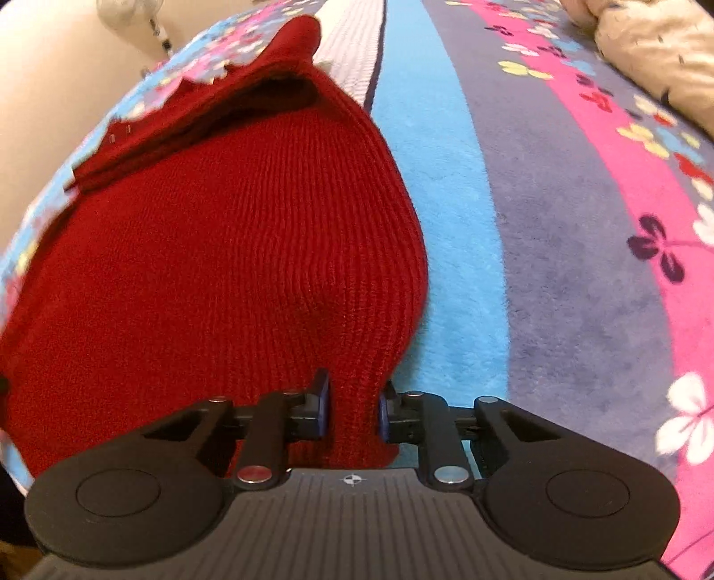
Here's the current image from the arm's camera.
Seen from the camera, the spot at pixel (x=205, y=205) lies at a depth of 26.0 cm.
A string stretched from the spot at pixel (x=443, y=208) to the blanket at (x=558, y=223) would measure 8.6 cm.
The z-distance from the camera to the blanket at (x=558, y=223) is 20.0 cm.
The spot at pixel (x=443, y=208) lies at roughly 22.4 cm from the camera.
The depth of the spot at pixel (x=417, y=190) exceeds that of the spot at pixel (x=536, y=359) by 7.6 cm.
